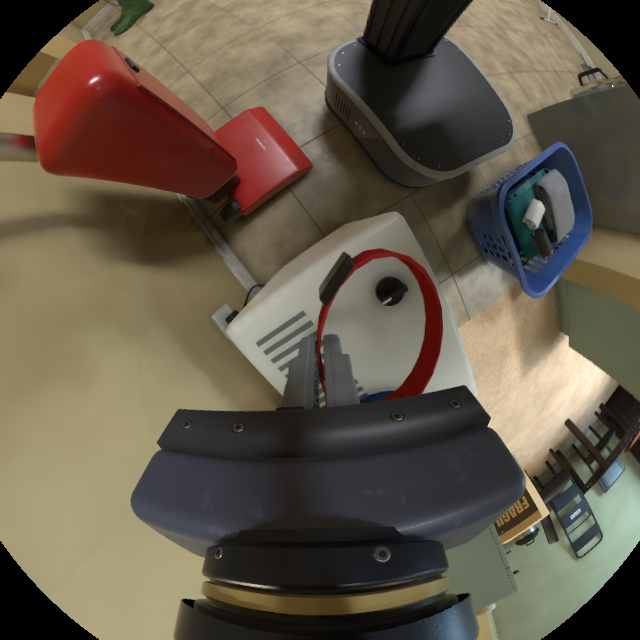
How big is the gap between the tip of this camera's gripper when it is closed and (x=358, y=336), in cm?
11.3

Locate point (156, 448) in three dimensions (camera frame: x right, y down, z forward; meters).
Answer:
(-0.194, 0.152, 0.201)

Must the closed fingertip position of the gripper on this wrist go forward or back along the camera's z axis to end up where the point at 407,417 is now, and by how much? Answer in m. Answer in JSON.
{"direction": "back", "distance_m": 0.099}

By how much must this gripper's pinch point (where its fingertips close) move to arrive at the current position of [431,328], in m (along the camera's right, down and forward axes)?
(0.078, -0.013, -0.010)

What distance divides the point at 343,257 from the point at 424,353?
0.097 metres

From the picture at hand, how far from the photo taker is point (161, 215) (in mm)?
458

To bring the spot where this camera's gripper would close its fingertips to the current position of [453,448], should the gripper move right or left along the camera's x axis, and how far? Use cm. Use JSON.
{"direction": "right", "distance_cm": 3.5}

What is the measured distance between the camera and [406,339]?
10.60 inches

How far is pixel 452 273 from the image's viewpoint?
763 millimetres

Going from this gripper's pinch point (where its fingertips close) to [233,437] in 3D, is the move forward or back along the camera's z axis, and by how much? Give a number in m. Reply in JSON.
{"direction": "back", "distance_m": 0.100}

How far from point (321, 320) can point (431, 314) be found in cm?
7.7

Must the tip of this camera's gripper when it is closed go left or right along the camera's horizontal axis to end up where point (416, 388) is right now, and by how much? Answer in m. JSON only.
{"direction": "right", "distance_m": 0.073}

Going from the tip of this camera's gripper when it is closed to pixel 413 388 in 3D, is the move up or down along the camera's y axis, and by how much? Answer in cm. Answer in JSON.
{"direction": "down", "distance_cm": 3.4}

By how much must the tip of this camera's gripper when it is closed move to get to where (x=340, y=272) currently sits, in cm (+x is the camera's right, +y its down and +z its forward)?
(1.0, -4.5, -3.9)

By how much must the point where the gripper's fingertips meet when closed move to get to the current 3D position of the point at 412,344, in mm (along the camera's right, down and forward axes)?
(113, 11, 109)

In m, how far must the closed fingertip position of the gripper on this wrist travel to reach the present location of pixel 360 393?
0.165

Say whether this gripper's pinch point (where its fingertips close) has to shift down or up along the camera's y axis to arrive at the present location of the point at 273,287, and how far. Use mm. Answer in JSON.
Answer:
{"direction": "up", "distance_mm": 60}

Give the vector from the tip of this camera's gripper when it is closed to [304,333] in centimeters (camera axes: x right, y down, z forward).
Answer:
(-1.8, -0.4, 10.3)

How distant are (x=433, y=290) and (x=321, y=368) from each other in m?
0.089

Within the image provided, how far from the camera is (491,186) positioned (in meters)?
0.628
